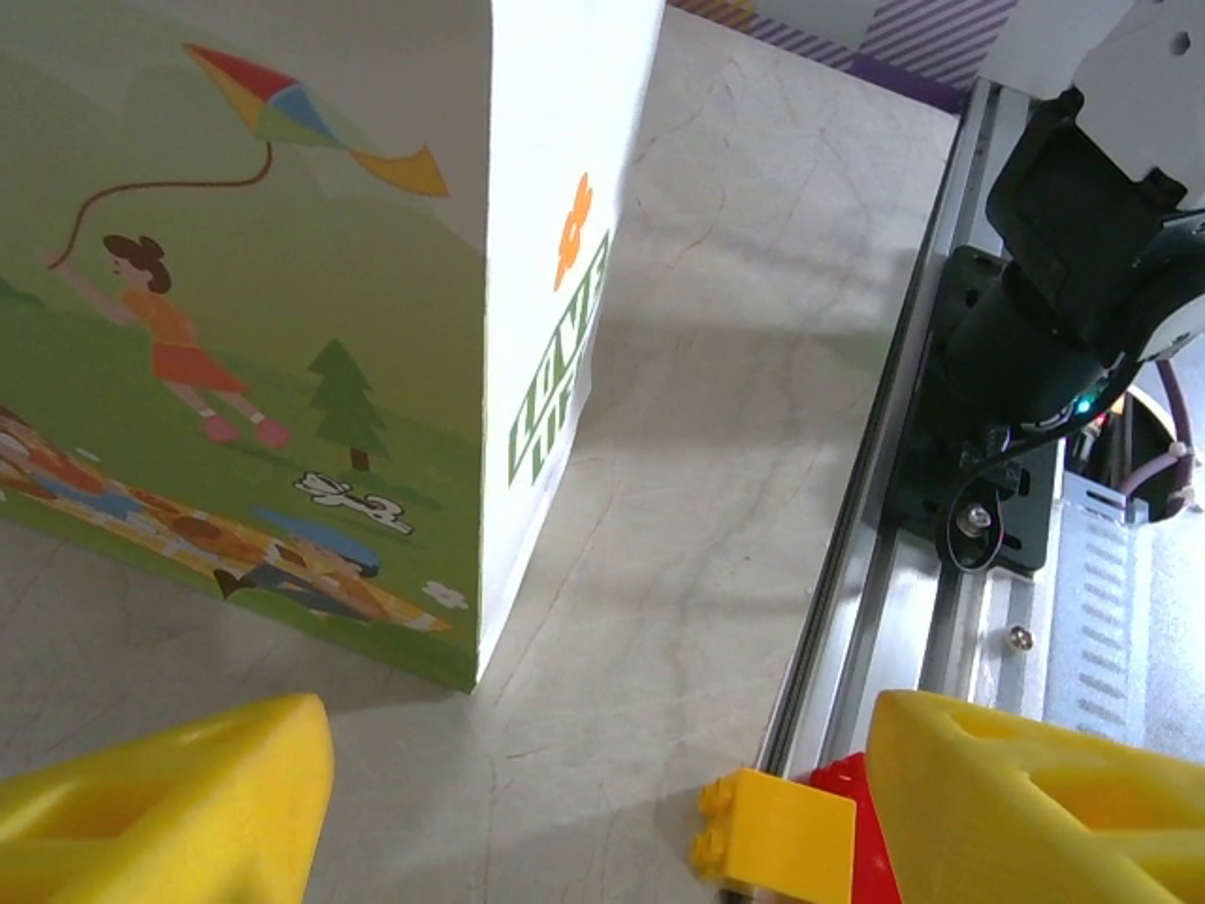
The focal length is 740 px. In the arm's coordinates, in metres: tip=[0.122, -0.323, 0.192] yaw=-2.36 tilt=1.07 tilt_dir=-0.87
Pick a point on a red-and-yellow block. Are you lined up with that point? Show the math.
Red-and-yellow block: at (780, 837)
Where the gripper would land if lowered vertically: (515, 876)
Error right in the picture ≈ 0.077 m
Error up in the picture ≈ 0.008 m
Picture right, in the arm's axes = (cos(yaw), sin(yaw)) = (cos(-2.36), sin(-2.36)) = (-0.710, -0.704)
Picture up, in the arm's axes = (-sin(yaw), cos(yaw)) = (0.704, -0.710)
Move = error right × picture right + error up × picture up = 0.077 × (-0.710, -0.704) + 0.008 × (0.704, -0.710) = (-0.049, -0.060) m
Goal = tip + move = (0.122, -0.323) + (-0.049, -0.060) = (0.073, -0.383) m
Length of the move = √((-0.049)² + (-0.060)²) = 0.077 m
Lined up (within 0.02 m)? 0.077 ≥ 0.02, so no
